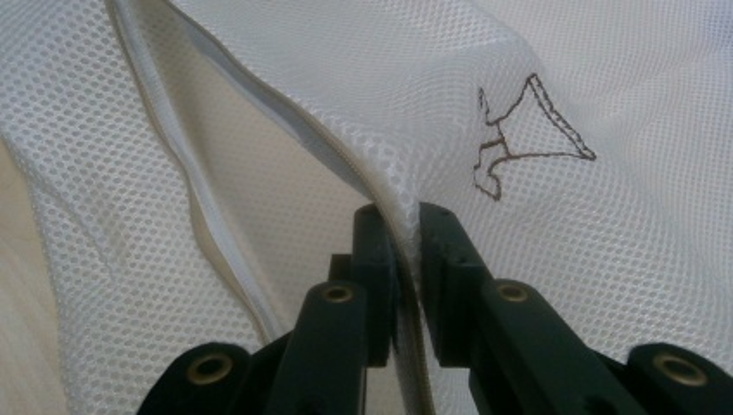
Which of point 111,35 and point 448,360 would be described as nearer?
point 448,360

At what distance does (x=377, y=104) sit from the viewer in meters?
0.202

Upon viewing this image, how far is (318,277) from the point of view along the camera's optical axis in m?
0.169

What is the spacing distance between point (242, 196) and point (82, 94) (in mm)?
86

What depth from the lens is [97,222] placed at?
162 mm

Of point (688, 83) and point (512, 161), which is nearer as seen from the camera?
point (512, 161)

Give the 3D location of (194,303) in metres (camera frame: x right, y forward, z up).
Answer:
(-0.074, 0.161, -0.042)

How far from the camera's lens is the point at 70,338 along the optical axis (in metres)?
0.154

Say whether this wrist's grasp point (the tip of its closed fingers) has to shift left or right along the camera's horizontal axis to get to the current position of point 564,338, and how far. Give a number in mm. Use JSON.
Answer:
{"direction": "right", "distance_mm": 22}

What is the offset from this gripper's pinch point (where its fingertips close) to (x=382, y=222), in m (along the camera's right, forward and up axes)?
(-0.005, -0.018, 0.003)

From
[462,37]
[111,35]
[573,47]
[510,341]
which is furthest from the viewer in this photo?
[573,47]

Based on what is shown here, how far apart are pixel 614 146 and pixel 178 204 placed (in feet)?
0.810

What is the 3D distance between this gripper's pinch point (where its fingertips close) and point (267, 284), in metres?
0.083

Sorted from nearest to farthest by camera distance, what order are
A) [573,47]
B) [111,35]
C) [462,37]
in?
1. [111,35]
2. [462,37]
3. [573,47]

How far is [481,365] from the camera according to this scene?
0.068 metres

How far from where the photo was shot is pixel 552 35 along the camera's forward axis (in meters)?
0.256

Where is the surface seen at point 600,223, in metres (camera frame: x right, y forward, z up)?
(0.121, 0.193, -0.009)

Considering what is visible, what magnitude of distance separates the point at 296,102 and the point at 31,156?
0.428ft

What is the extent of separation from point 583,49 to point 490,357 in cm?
26.7

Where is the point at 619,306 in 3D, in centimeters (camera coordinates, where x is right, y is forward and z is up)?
(12.2, 18.0, -4.8)

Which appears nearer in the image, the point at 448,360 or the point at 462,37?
the point at 448,360

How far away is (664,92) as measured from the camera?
254 millimetres

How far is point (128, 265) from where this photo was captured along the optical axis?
0.161 metres

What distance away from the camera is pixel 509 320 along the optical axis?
61 mm

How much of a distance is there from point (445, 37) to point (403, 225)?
0.168 metres

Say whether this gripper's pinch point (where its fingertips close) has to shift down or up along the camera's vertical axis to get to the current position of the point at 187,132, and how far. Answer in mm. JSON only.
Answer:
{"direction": "up", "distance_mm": 43}

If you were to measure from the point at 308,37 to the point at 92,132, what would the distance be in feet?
0.406
